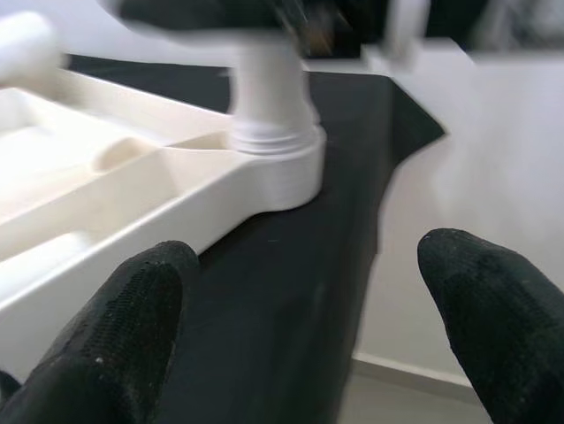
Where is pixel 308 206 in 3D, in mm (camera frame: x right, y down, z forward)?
(17, -4, 238)

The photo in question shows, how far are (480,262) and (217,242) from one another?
15.3cm

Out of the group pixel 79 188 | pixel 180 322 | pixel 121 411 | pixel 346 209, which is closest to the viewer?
pixel 121 411

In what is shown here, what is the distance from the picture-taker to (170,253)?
9.0 centimetres

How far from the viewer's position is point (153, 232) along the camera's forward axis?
156 millimetres

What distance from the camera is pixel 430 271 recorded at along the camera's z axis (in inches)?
3.65

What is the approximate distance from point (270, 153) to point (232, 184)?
0.094ft

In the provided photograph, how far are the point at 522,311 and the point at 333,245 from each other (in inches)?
5.84

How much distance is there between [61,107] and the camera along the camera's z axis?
0.30 metres

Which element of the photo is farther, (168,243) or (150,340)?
(168,243)

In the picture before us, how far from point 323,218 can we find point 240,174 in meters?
0.07

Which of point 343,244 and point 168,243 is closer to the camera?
point 168,243

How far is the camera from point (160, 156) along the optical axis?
0.674 feet

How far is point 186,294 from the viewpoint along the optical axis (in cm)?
9.0

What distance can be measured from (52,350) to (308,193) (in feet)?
0.58

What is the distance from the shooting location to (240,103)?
7.74 inches

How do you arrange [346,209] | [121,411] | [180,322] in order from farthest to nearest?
[346,209]
[180,322]
[121,411]

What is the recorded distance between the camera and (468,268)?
0.260 ft

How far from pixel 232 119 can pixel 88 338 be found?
159mm

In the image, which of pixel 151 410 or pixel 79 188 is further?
pixel 79 188

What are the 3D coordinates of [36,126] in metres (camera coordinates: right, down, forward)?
(-0.211, -0.074, 0.308)

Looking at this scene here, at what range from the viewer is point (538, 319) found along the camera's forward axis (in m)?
0.06

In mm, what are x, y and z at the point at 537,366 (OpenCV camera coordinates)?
(42, 25, 58)
